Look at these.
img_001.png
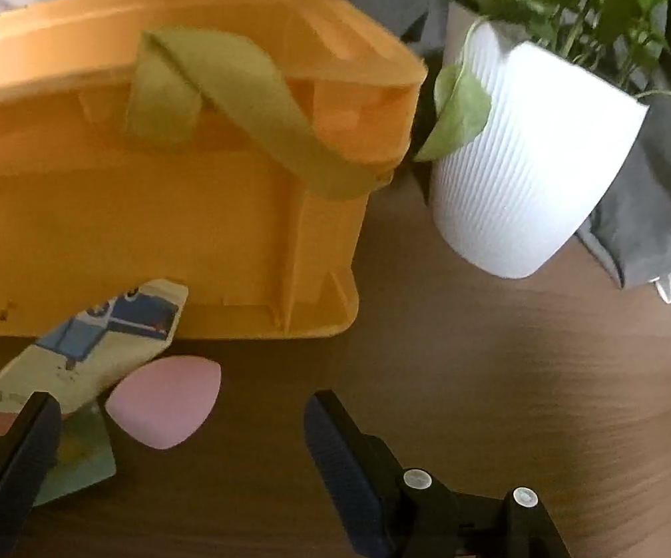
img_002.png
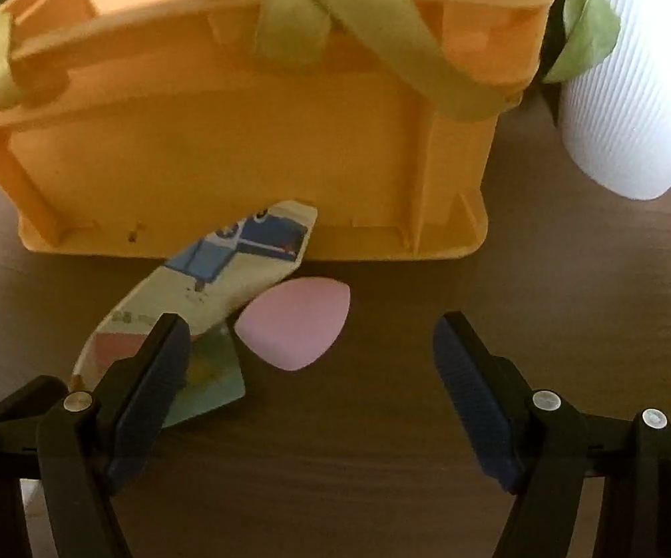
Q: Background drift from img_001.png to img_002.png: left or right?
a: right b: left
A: a
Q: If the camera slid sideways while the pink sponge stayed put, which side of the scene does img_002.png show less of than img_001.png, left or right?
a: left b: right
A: b
